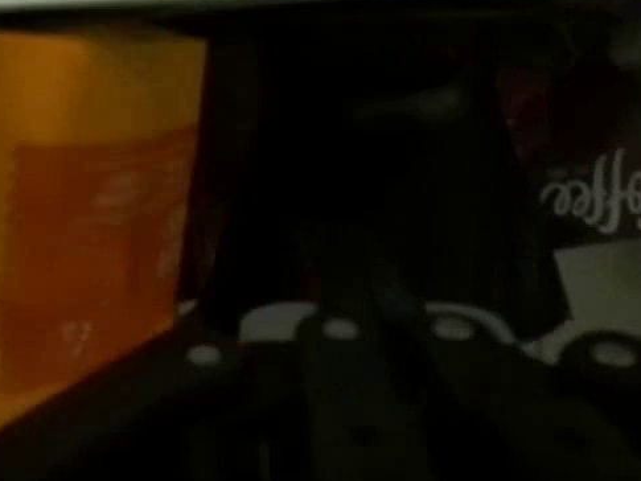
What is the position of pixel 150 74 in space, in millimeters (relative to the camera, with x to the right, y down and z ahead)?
(-28, -27, 155)

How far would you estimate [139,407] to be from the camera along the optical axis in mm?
107

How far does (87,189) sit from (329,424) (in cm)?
7.0

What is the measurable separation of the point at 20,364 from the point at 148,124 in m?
0.046

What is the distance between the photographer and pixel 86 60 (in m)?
0.145

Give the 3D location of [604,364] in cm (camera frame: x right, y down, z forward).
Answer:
(3.4, 1.5, 12.6)

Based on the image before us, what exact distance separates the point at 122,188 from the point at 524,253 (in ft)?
0.519

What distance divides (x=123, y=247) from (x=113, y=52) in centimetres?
3.5

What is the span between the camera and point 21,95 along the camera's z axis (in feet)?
0.470

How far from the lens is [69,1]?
0.138 m

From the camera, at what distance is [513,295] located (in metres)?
0.284

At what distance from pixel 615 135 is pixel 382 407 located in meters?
0.268

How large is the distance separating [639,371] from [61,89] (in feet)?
0.290

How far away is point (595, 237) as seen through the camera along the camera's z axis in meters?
0.360

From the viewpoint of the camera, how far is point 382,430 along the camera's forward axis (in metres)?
0.102

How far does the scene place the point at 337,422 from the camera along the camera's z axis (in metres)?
0.102

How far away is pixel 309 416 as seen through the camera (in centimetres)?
10.3

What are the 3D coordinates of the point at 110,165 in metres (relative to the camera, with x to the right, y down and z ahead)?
(-0.034, -0.012, 0.155)
